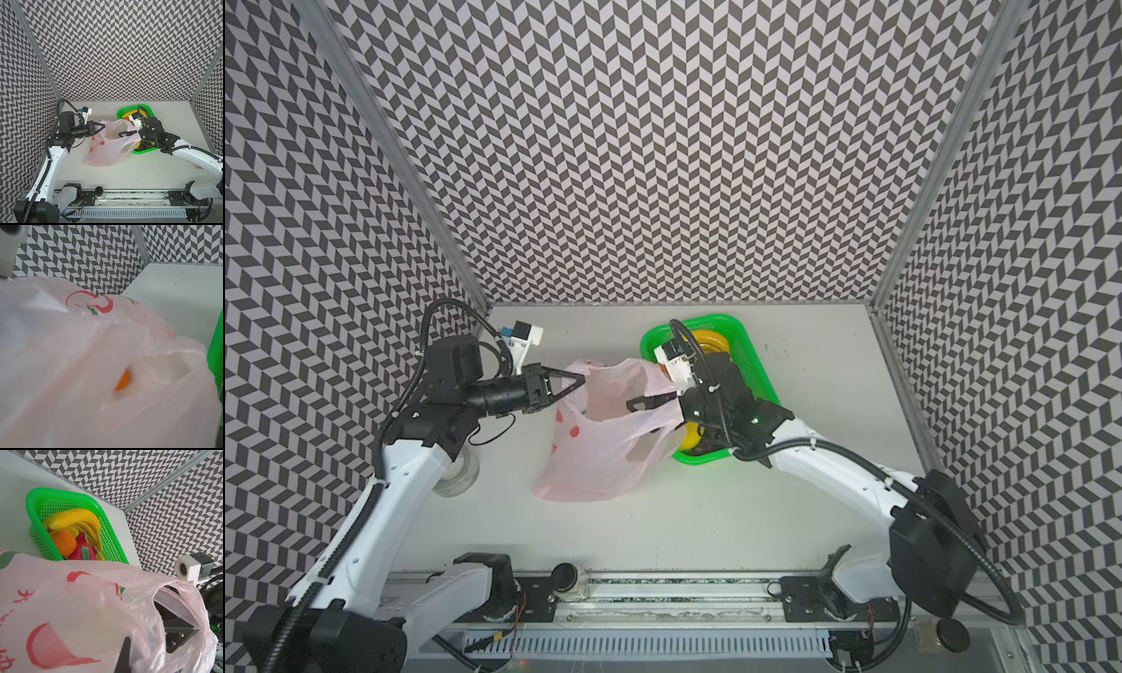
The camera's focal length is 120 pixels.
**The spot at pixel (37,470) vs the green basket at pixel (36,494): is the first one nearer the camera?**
No.

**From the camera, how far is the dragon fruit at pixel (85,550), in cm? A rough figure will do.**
35

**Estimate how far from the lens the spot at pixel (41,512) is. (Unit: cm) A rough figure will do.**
36

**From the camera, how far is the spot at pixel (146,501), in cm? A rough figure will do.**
81

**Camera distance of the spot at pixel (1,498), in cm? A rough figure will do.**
36

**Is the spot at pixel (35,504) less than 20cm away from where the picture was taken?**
No.

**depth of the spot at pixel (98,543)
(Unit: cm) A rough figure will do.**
47

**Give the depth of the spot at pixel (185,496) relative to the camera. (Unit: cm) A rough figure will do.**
68

